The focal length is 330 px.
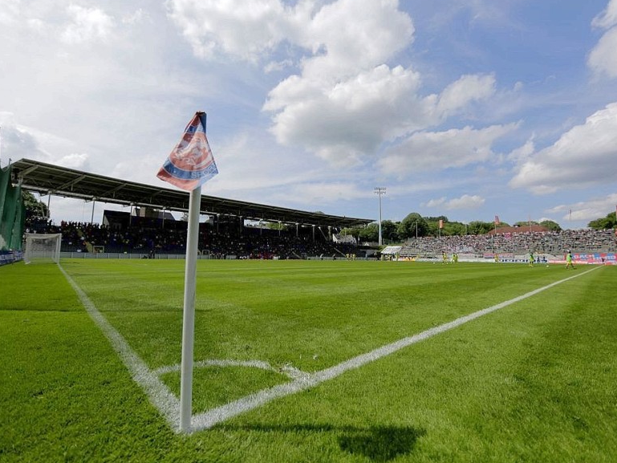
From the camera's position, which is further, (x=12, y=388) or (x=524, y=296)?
(x=524, y=296)

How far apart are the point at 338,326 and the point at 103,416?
3344mm

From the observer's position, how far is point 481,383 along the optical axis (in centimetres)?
295

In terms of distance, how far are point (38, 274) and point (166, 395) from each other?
1495cm

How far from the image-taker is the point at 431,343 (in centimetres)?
417

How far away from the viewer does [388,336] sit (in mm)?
4492

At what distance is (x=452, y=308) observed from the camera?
269 inches

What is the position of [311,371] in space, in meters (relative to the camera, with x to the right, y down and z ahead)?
(0.03, 1.37, 3.20)

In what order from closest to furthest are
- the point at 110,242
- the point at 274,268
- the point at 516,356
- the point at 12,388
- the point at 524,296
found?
the point at 12,388
the point at 516,356
the point at 524,296
the point at 274,268
the point at 110,242

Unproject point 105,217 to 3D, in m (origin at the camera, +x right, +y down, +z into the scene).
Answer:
(-31.95, -2.12, 51.92)

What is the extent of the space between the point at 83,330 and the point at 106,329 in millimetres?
278

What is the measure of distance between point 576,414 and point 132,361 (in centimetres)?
393

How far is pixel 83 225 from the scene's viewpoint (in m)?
48.8

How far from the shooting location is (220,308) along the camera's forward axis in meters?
6.58

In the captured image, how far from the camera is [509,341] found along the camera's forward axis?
4.34 meters

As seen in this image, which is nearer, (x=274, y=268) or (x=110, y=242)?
(x=274, y=268)

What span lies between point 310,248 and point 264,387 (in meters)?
65.3

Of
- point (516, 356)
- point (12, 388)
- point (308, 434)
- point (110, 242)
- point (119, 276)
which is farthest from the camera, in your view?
point (110, 242)

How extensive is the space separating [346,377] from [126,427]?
1789mm

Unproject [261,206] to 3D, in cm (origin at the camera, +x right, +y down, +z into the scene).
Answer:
(-793, -415, 5506)

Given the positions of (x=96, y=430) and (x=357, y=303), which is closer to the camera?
(x=96, y=430)

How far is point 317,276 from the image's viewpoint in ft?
51.2

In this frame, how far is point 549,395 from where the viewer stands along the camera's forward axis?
2.72 m
